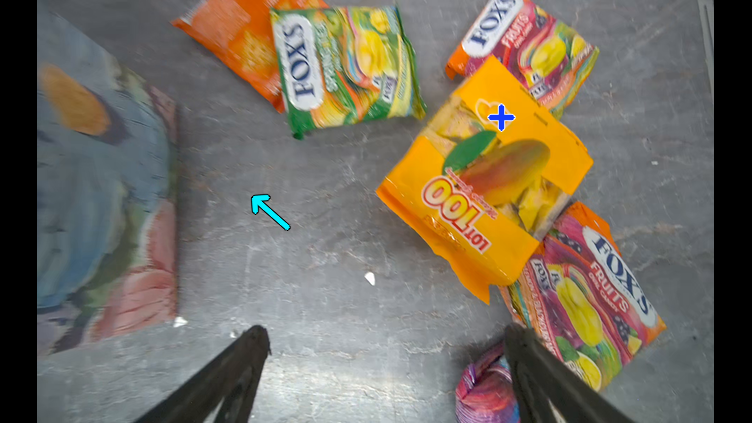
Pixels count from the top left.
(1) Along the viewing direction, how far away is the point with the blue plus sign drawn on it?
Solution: Depth: 8.5in.
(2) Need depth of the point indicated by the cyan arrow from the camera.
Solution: Looks like 9.7in.
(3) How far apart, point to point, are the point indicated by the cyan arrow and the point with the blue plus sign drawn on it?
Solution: Roughly 9.8in.
